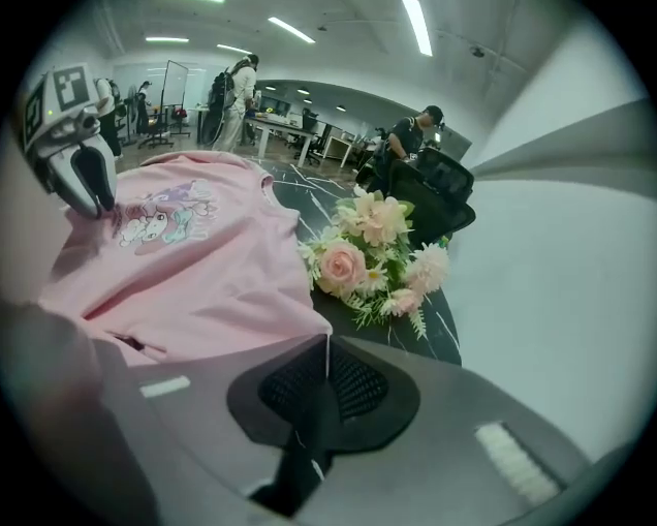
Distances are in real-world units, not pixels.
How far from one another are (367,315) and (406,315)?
74 millimetres

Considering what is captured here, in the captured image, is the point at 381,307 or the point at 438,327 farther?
the point at 438,327

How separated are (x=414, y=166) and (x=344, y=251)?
83.8cm

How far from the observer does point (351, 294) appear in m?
0.165

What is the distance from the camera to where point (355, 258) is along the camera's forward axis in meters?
0.145

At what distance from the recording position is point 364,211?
0.179 metres

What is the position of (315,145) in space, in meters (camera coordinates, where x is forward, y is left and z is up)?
(3.386, 0.340, 2.996)

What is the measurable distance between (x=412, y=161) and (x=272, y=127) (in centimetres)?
162.6

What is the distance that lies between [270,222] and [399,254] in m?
0.178

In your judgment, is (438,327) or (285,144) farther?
(285,144)

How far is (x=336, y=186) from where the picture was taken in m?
0.461

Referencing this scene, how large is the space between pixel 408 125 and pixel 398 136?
0.634ft

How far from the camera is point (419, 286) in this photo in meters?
0.172

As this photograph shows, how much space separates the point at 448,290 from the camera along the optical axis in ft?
2.823

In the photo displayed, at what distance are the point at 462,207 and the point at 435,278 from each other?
2.348 ft

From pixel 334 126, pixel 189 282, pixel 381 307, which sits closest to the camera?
pixel 189 282

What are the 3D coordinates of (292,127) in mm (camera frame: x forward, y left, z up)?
(1542, 452, 1680)

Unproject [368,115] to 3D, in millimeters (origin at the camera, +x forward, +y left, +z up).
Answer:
(3146, -1056, 3972)

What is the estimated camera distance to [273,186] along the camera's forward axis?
12.62 inches

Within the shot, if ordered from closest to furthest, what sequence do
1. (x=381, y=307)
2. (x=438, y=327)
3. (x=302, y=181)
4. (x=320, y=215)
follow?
(x=381, y=307) < (x=438, y=327) < (x=320, y=215) < (x=302, y=181)

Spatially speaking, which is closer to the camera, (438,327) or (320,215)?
(438,327)

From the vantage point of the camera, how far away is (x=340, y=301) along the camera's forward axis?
7.07 inches

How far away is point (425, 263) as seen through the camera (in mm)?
167
